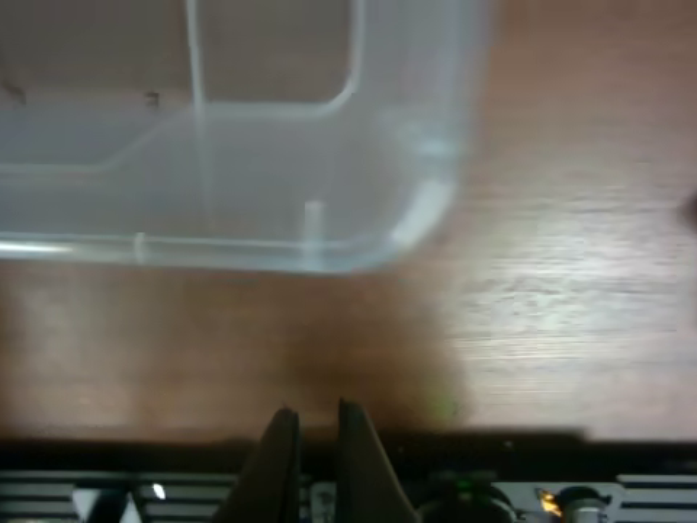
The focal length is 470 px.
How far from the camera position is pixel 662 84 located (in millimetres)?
233

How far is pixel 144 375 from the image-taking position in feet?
0.996

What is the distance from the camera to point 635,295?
283 mm

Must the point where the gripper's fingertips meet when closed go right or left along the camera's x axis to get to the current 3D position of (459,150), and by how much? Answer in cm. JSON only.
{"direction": "right", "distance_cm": 6.5}

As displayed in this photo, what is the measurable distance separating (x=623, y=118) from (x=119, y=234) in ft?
0.882

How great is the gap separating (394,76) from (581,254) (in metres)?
0.142

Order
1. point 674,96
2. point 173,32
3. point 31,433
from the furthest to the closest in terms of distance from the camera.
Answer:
point 31,433 → point 674,96 → point 173,32

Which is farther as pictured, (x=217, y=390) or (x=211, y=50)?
(x=217, y=390)

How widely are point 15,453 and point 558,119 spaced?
42.6 cm

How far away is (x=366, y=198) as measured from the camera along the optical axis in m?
0.253

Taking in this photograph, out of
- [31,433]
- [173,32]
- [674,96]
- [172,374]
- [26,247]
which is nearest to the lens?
[173,32]

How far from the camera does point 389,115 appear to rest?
235 millimetres

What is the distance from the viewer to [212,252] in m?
0.264

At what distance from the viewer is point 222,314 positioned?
28.4 cm

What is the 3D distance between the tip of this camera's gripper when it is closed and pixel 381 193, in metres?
0.175

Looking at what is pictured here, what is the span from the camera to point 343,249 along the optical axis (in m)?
0.266

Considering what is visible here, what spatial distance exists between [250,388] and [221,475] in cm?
7.3

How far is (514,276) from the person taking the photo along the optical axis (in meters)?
0.277

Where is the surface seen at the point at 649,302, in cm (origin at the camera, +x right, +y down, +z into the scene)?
(17.1, 2.4, 28.5)

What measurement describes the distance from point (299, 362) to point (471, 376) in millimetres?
109

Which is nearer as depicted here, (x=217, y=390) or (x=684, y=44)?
(x=684, y=44)

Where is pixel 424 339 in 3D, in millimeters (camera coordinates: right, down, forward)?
(46, 47, 295)

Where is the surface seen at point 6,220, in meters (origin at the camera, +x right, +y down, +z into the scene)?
(-0.197, -0.024, 0.252)

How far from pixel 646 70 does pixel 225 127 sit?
0.657ft

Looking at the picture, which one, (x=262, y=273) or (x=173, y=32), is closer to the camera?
(x=173, y=32)

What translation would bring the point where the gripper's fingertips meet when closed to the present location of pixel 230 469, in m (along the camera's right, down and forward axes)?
(-0.075, 0.116, 0.238)

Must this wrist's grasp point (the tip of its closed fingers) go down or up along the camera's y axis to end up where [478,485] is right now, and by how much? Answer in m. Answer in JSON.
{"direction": "down", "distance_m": 0.109}
